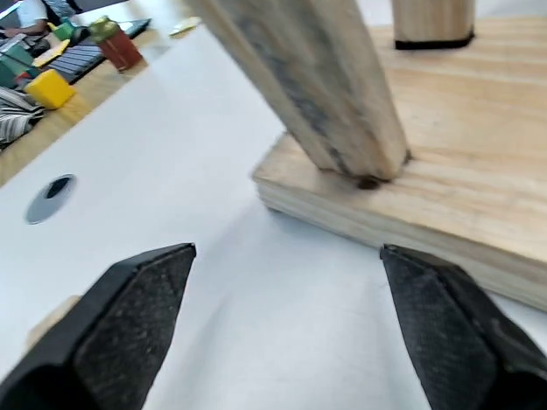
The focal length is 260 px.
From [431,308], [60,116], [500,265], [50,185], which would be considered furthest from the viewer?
[60,116]

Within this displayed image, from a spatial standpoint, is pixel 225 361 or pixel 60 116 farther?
pixel 60 116

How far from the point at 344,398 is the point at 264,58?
11.7 cm

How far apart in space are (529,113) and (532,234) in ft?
0.190

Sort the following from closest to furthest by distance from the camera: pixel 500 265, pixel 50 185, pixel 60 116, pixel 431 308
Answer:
pixel 431 308 < pixel 500 265 < pixel 50 185 < pixel 60 116

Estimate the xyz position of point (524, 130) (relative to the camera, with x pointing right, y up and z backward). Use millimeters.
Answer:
(98, 29, -103)

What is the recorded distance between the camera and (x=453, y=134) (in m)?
0.114

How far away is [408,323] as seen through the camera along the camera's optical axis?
7.4 cm

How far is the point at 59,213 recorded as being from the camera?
0.236m

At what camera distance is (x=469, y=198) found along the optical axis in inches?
3.73

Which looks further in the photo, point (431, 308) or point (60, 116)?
point (60, 116)

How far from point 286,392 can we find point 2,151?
24.80 inches

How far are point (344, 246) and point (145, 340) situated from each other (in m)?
0.090

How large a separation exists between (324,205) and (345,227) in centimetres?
1.5

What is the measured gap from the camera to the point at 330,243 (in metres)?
0.128

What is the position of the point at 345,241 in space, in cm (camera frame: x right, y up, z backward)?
(3.5, -1.8, -12.7)

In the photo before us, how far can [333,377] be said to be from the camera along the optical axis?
0.095 meters

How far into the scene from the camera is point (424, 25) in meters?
0.144

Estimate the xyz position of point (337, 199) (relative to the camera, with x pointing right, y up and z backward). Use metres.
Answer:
(0.028, 0.002, -0.116)

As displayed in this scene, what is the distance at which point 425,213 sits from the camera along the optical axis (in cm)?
9.7

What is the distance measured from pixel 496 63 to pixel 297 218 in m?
0.123

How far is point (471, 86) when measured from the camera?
12.6 cm

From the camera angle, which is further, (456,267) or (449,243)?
(449,243)
